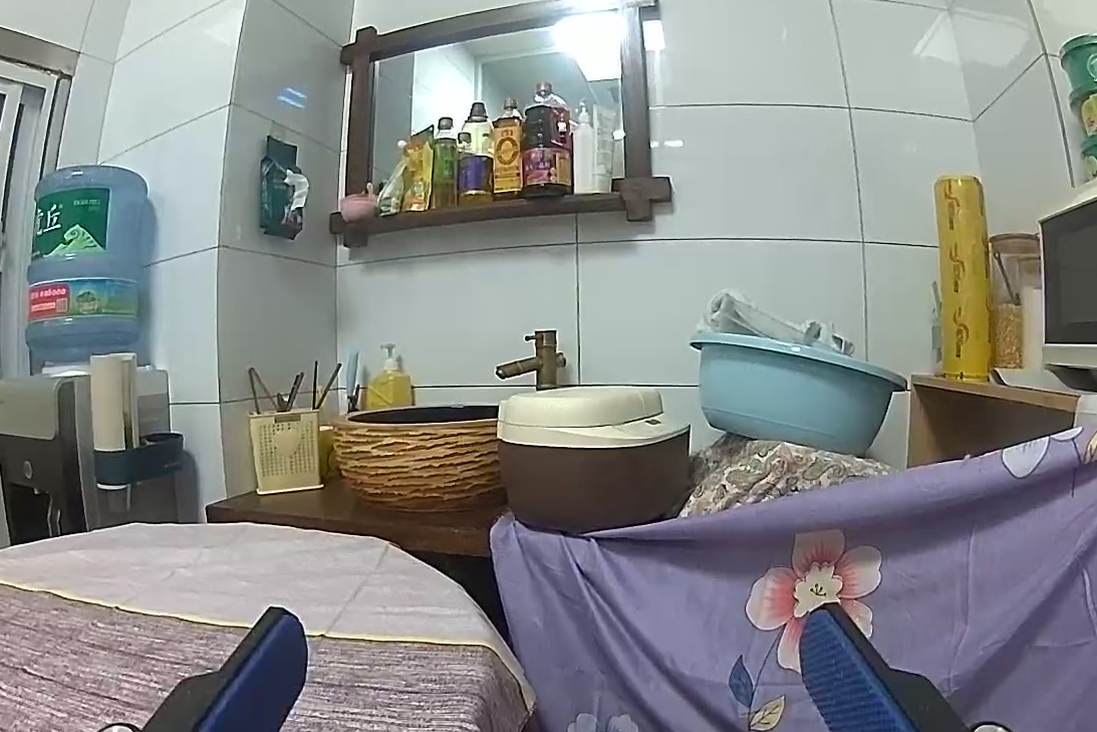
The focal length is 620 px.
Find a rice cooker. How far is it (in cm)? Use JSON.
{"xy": [592, 455], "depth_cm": 77.4}
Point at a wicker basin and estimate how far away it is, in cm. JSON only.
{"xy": [419, 455], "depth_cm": 90.4}
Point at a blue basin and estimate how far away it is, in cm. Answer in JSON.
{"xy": [793, 393], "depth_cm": 79.2}
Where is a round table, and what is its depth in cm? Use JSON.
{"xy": [393, 731], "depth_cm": 37.2}
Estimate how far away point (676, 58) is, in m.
1.122
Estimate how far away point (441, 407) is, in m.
1.260
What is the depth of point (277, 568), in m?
0.669
